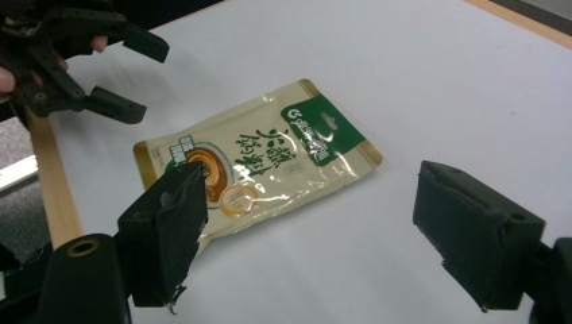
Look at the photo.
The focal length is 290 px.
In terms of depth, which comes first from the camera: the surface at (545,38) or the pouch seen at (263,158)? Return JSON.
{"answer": "pouch seen at (263,158)"}
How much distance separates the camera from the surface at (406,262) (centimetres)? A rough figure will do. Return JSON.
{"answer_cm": 21}
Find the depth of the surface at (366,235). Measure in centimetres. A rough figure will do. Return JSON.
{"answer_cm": 22}
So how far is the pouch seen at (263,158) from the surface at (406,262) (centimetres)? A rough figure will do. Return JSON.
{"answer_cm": 13}
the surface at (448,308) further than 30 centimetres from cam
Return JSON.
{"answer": false}
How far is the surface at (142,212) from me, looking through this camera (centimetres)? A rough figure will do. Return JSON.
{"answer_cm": 7}
